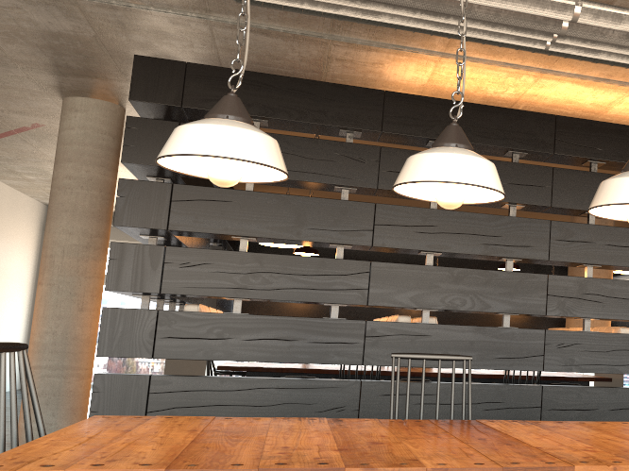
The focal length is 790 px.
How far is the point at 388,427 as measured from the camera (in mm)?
2740

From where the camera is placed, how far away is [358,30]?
5.39 m

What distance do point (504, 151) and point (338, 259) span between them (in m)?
1.39

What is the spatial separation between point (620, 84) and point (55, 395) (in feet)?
17.8

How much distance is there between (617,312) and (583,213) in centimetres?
77

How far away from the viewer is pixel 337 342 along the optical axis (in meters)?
5.22

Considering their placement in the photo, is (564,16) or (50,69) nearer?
(564,16)

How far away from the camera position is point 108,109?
8.04 meters

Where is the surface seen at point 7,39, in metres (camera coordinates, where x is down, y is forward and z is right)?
(-1.41, 6.62, -2.08)

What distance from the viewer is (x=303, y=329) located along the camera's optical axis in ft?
17.1

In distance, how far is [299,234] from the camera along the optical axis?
5.29 meters

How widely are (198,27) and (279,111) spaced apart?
893mm

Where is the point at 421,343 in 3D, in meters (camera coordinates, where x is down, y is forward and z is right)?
(0.71, 5.22, 0.69)

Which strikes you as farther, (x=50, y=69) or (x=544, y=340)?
(x=50, y=69)

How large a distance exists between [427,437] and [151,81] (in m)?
3.57

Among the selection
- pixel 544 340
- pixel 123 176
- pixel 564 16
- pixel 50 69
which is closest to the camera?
pixel 564 16

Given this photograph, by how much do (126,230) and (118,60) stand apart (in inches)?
72.8

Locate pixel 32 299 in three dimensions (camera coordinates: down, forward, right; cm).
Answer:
(109, 1536, -447)

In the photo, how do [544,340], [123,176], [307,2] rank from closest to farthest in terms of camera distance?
[307,2], [544,340], [123,176]

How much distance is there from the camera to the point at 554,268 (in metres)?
11.1

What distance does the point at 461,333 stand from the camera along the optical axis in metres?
5.23

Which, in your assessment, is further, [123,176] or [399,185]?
[123,176]

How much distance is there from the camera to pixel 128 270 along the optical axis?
525 cm
